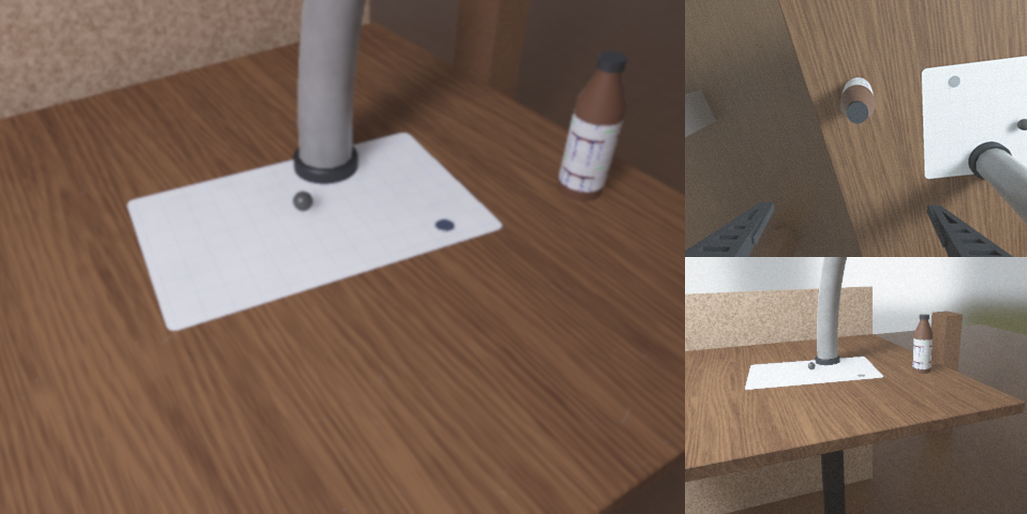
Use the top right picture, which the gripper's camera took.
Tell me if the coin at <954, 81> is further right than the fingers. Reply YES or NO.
YES

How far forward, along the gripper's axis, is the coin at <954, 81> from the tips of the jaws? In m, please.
About 0.392 m, forward only.

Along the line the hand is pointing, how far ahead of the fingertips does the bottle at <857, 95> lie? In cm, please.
Around 24.9 cm forward.

